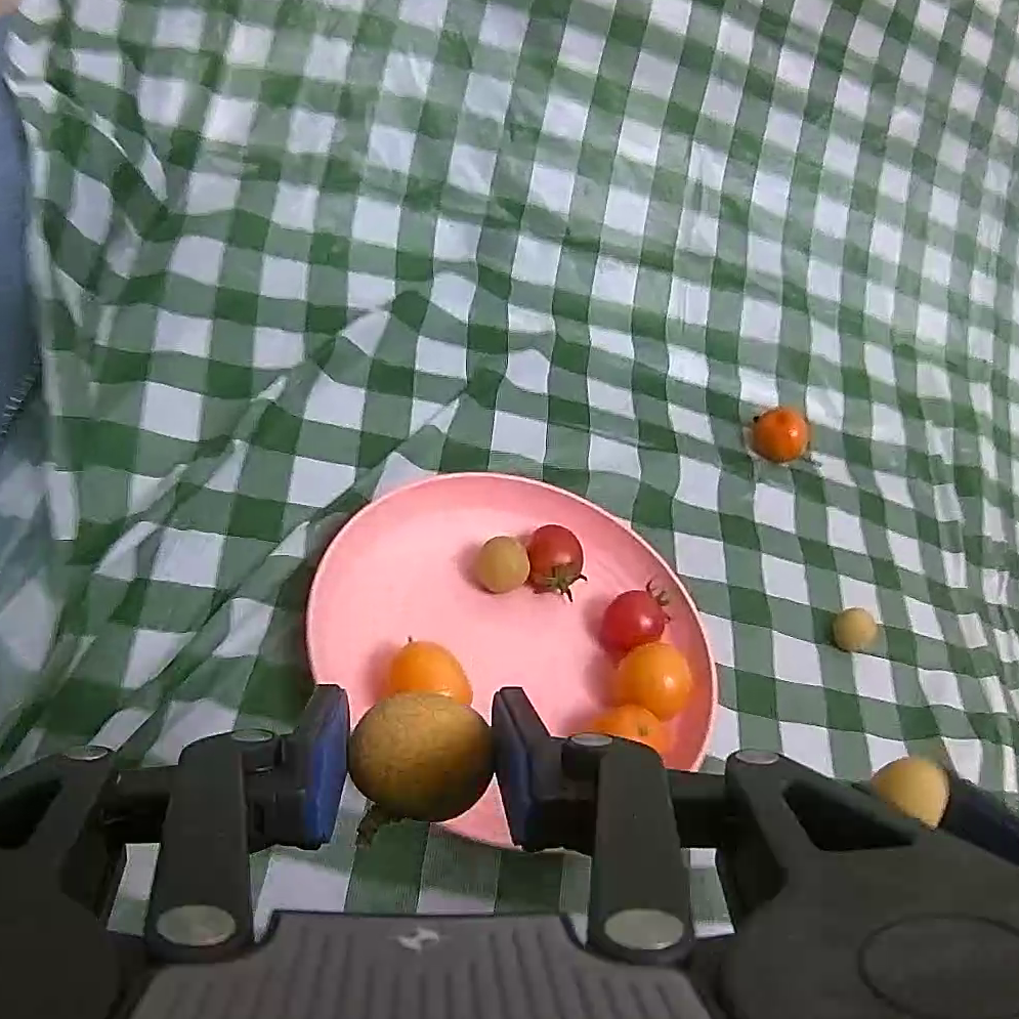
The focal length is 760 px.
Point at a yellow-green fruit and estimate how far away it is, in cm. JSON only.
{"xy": [419, 753], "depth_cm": 12.6}
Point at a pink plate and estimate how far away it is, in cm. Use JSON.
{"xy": [395, 577], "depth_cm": 36.5}
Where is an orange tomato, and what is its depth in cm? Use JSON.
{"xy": [651, 678], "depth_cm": 32.9}
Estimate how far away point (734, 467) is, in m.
0.48
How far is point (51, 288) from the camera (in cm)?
31.9
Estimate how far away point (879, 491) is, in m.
0.50
